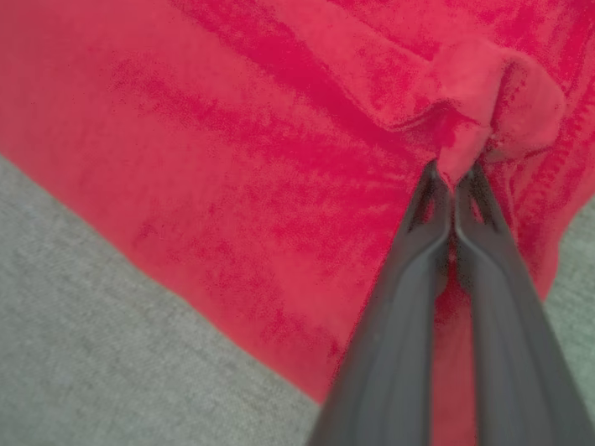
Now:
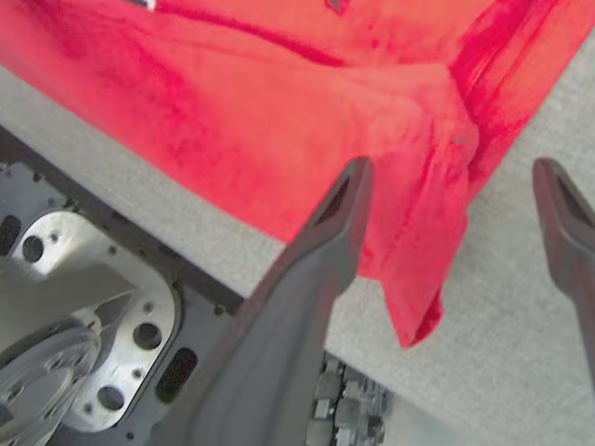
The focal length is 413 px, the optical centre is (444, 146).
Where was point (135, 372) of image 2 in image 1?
out of view
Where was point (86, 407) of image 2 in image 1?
out of view
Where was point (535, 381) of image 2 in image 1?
out of view
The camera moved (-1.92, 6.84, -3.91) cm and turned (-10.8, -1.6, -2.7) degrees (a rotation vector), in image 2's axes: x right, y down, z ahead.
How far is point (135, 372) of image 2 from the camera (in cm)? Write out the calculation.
In image 1: out of view, so can't triangulate
Depth by eye ≈ 33.2 cm
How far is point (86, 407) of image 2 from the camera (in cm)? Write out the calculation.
In image 1: out of view, so can't triangulate
Depth by eye ≈ 33.2 cm
